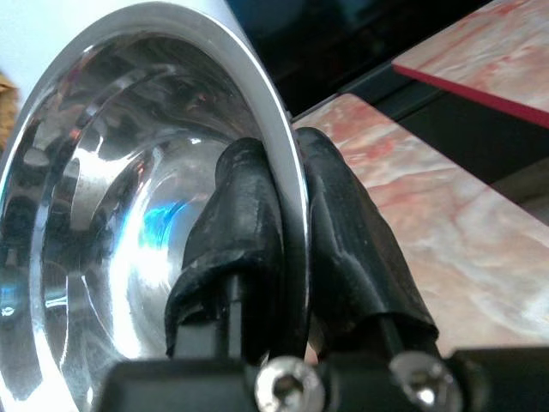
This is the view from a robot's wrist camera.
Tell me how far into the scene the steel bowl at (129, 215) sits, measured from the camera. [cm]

14.7 centimeters.

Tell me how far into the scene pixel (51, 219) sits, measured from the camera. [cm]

14.4 centimeters.

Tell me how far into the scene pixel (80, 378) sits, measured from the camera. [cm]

13.4 centimeters.

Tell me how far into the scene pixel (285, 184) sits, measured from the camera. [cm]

6.3 centimeters.

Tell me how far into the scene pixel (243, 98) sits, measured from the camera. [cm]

7.6 centimeters.

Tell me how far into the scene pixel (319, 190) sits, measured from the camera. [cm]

6.2 centimeters.

